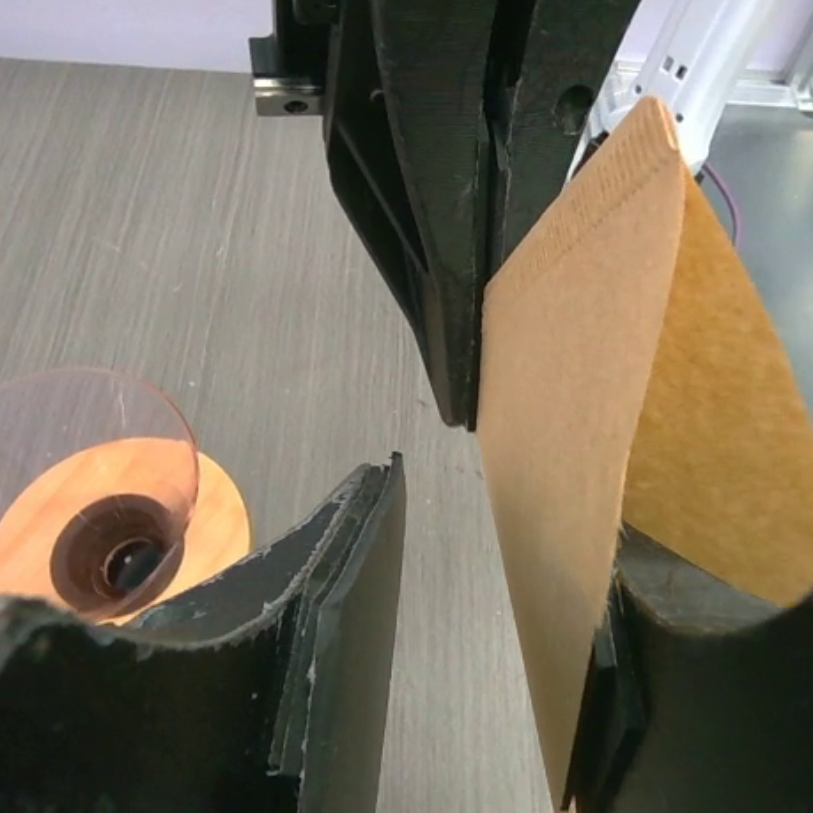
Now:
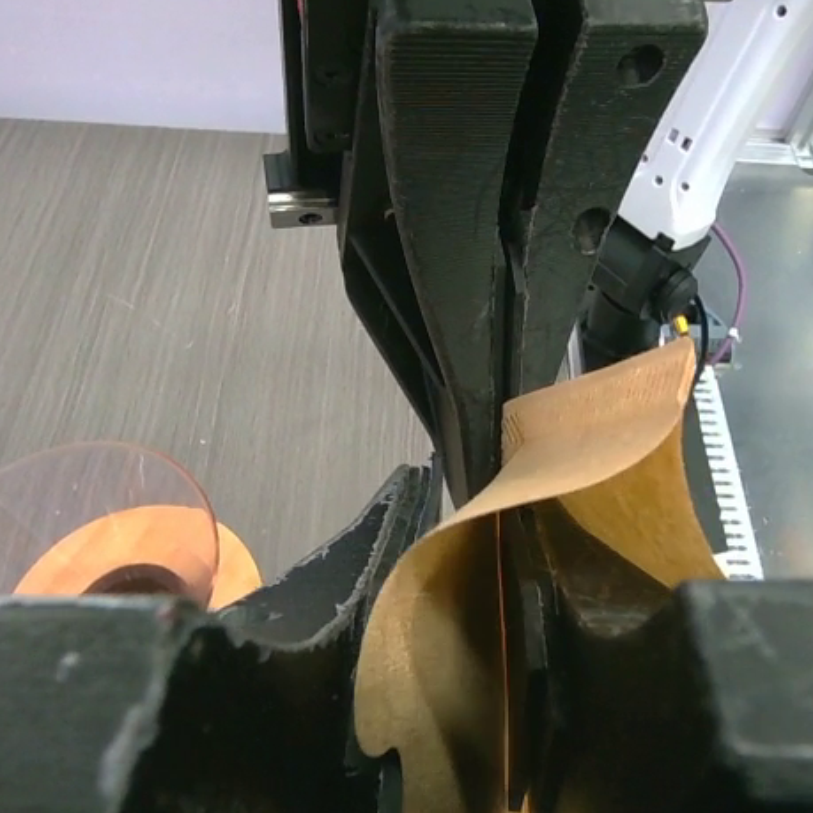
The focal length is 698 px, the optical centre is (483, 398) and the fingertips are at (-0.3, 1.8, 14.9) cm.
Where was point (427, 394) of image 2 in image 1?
[410, 284]
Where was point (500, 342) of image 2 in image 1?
[482, 222]
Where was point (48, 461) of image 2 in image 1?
[31, 391]
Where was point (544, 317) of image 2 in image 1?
[526, 198]
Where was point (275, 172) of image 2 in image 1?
[261, 58]
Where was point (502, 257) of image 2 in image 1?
[486, 133]
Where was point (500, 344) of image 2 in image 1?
[482, 224]
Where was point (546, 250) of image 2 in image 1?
[529, 129]
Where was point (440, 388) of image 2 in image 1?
[423, 275]
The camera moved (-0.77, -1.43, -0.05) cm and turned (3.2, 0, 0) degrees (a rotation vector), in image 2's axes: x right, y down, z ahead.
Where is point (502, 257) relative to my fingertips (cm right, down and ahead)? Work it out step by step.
Same point in image 1: (486, 133)
Lens distortion: small
With the camera's turn undone = (486, 133) rotated by (-3.2, 0, 0) degrees = (486, 177)
Shift in y = 177 - 257 = -80 px
Pixels from centre = 177 - 398 = -221 px
Depth = (focal length * move down - pixels from centre * move ahead) / shift = (698 * (-1.43) - (-221) * (-0.05)) / (-80) = (-998.14 - 11.05) / (-80) = -1009.19 / (-80) = 12.6 cm
Right of the camera = (x - centre x) * depth / focal length = (502 - 483) * 12.6 / 698 = 0.3 cm
Down from the camera = (y - centre y) * depth / focal length = (257 - 398) * 12.6 / 698 = -2.5 cm
Offset = (right, down, depth) - fingertips = (0.3, -2.5, 12.6) - (-0.3, 1.8, 14.9) = (0.6, -4.3, -2.3) cm
Between the fingers? no
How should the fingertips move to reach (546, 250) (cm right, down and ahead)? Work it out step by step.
Same point in image 1: (529, 129)
Lens distortion: small
With the camera's turn undone = (529, 129) rotated by (-3.2, 0, 0) degrees = (528, 173)
Shift in y = 173 - 250 = -77 px
Pixels from centre = 173 - 398 = -225 px
Depth = (focal length * move down - pixels from centre * move ahead) / shift = (698 * (-1.43) - (-225) * (-0.05)) / (-77) = (-998.14 - 11.25) / (-77) = -1009.39 / (-77) = 13.1 cm
Right of the camera = (x - centre x) * depth / focal length = (546 - 483) * 13.1 / 698 = 1.2 cm
Down from the camera = (y - centre y) * depth / focal length = (250 - 398) * 13.1 / 698 = -2.8 cm
Offset = (right, down, depth) - fingertips = (1.2, -2.8, 13.1) - (-0.3, 1.8, 14.9) = (1.5, -4.6, -1.8) cm
Between the fingers? no
